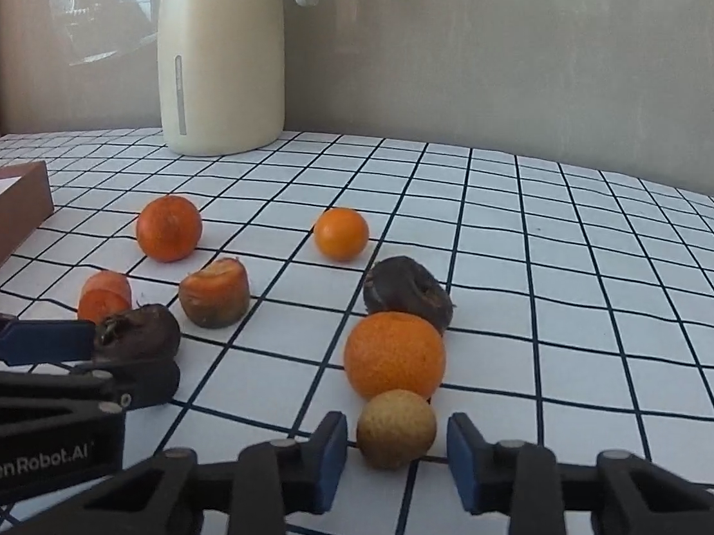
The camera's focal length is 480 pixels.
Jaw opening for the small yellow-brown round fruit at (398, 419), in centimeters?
Probably around 2.6cm.
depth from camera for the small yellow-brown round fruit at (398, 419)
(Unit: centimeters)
That's 13.8cm.
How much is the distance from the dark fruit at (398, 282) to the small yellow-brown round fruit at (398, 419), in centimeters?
That's roughly 8.2cm.
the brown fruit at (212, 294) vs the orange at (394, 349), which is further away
The brown fruit, by depth.
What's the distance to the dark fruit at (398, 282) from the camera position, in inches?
Close to 8.2in.
